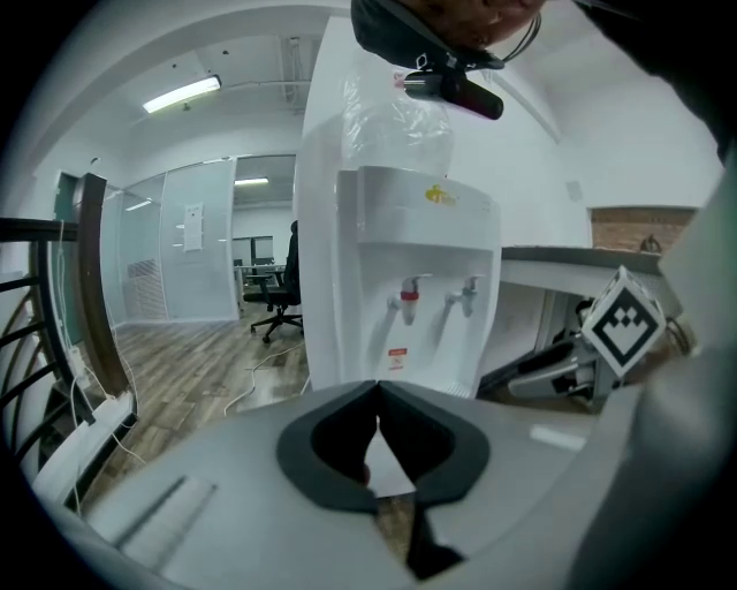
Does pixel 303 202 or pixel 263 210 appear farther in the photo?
pixel 263 210

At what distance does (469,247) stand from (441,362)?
0.737ft

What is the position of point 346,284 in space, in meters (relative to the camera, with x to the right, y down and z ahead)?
(-0.032, -0.013, 0.215)

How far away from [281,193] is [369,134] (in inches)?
173.51

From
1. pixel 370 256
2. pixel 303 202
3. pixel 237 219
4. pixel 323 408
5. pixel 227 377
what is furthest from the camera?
pixel 237 219

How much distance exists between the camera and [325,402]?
2.90 inches

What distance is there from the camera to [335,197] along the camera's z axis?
0.193m

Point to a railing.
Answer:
[46, 347]

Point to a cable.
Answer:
[252,388]

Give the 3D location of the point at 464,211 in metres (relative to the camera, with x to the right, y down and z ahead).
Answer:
(0.142, -0.127, 0.231)

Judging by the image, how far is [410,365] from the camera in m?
0.303

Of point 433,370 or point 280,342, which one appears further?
point 280,342

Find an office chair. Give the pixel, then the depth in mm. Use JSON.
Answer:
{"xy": [276, 301], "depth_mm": 1568}

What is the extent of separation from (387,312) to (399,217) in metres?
0.142

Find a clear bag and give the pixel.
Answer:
[397,115]

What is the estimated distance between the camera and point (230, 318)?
6.859ft

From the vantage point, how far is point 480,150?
0.605m

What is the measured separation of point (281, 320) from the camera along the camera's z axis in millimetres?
1743

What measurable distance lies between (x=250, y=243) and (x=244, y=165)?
2368mm

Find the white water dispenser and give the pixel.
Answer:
(397,289)

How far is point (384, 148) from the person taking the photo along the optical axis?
9.80 inches

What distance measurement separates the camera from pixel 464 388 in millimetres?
322
